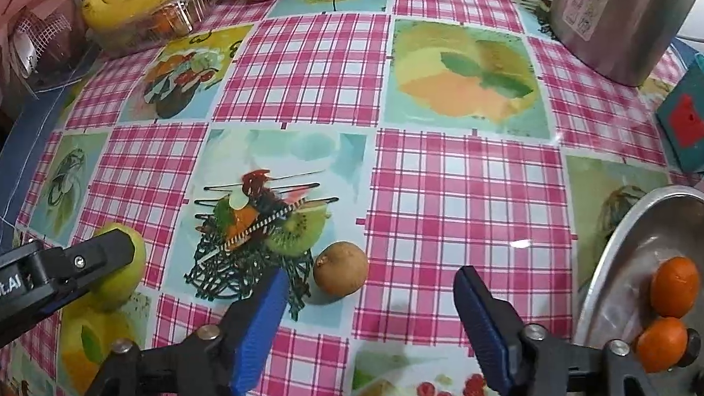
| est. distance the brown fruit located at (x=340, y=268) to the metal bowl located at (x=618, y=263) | 15.7 cm |
